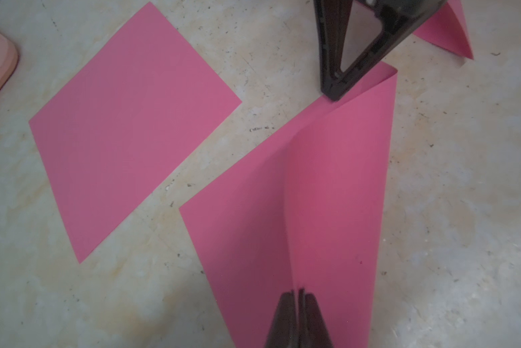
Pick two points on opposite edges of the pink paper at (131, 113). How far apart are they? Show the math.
Real size ≈ 17.6 cm
Endpoints: (53, 192), (195, 50)
Size in pixels = sqrt((195 - 53)^2 + (192 - 50)^2) = 201 px
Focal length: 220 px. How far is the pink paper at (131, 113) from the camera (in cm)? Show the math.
Depth = focal length * real size / size in pixels = 220 * 17.6 / 201 = 19.3 cm
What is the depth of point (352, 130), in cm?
15.3
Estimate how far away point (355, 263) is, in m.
0.134
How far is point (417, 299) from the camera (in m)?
0.125
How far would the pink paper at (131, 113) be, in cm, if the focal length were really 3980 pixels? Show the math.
Depth = focal length * real size / size in pixels = 3980 * 17.6 / 201 = 348.5 cm
